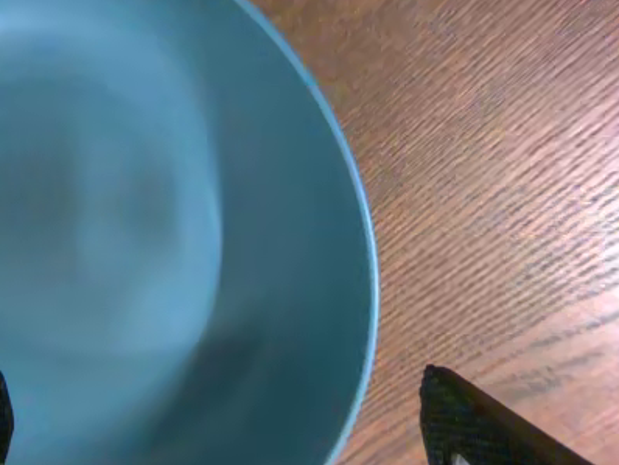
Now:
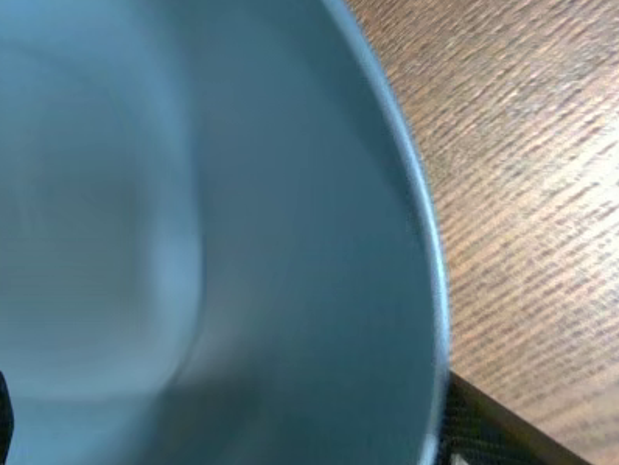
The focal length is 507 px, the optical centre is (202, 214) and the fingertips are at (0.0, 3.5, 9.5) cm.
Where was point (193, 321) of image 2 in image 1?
[216, 286]
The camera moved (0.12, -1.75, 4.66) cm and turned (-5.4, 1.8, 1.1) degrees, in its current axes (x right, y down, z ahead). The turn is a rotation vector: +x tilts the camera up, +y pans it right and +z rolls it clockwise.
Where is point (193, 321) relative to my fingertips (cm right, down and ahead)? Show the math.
Same point in image 1: (216, 286)
Lens distortion: small
With the camera's turn undone = (216, 286) rotated by (5.4, -1.8, -1.1) degrees = (201, 238)
Disparity in y = 238 - 321 = -83 px
Pixels from centre = 238 - 214 = 24 px
Depth = (focal length * move down - pixels from centre * move ahead) / disparity = (507 * (-1.75) - 24 * 4.66) / (-83) = (-887.25 - 111.84) / (-83) = -999.09 / (-83) = 12.0 cm
Right of the camera = (x - centre x) * depth / focal length = (193 - 202) * 12.0 / 507 = -0.2 cm
Down from the camera = (y - centre y) * depth / focal length = (321 - 214) * 12.0 / 507 = 2.5 cm
Offset = (right, down, depth) - fingertips = (-0.2, 2.5, 12.0) - (0.0, 3.5, 9.5) = (-0.2, -1.0, 2.5) cm
Would closing now pinch that exact spot? no
